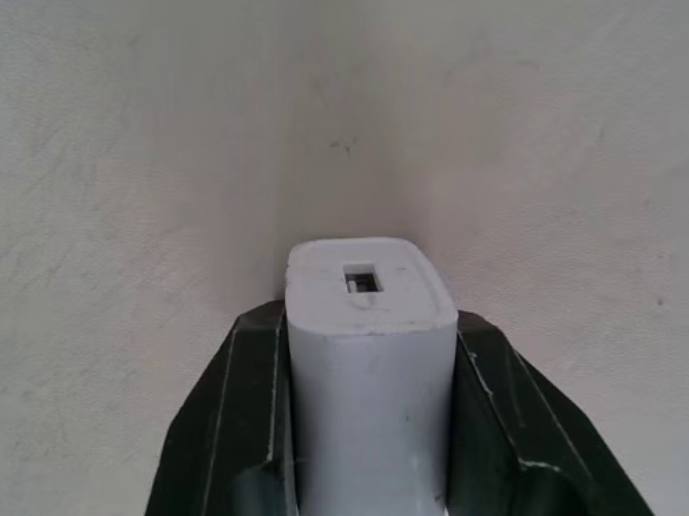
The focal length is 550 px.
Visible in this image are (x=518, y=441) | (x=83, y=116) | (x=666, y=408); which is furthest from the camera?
(x=666, y=408)

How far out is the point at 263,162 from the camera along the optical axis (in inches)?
3.55

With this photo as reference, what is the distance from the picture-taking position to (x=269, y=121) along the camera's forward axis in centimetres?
8.7

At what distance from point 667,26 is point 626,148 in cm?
1.9

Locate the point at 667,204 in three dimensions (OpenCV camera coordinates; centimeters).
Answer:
(5.8, -1.0, 10.2)

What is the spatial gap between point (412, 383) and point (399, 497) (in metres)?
0.018

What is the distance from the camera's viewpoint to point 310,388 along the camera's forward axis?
0.240 feet

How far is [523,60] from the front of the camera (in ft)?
0.290

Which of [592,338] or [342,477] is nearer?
[342,477]

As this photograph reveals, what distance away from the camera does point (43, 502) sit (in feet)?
0.382

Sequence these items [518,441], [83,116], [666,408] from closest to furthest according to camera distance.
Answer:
[518,441] < [83,116] < [666,408]

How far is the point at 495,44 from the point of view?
87 millimetres

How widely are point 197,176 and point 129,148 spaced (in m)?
0.012

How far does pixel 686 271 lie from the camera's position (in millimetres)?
108

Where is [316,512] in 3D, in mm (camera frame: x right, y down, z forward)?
(-4, 37, 78)

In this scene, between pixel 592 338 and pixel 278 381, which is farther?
pixel 592 338

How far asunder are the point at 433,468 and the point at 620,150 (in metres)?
0.062

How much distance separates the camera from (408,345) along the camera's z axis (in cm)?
7.1

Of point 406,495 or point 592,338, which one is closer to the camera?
point 406,495

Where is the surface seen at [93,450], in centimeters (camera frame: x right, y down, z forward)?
(-5.3, 4.1, 11.2)

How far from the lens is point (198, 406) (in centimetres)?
6.5

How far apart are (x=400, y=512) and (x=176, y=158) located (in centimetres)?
6.5
